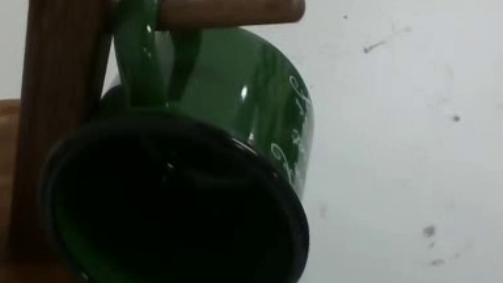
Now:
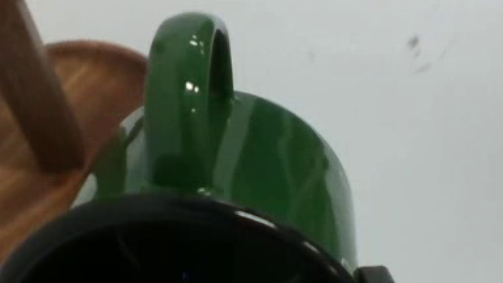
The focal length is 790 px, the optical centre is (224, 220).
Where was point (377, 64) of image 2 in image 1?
[395, 241]
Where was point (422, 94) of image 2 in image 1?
out of view
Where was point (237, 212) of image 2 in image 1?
moved
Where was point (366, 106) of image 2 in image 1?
[379, 281]
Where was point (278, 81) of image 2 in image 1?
hidden
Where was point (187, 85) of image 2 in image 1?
moved
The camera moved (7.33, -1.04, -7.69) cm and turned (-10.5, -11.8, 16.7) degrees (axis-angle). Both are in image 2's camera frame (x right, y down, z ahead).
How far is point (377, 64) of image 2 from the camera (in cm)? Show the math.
In image 1: (395, 241)
Lens distortion: small
Without the rotation = (395, 241) rotated by (10.5, 11.8, -16.7) degrees = (556, 13)
Parallax in x = 556 - 377 = 179 px
Pixels from centre = 556 - 224 = 332 px
Depth = (focal length × move right - pixels from centre × move ahead) / parallax = (790 × 7.33 - 332 × (-7.69)) / 179 = (5790.7 - (-2553.08)) / 179 = 8343.78 / 179 = 46.6 cm
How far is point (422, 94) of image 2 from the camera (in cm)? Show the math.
In image 1: out of view, so can't triangulate
Estimated depth ≈ 45.8 cm
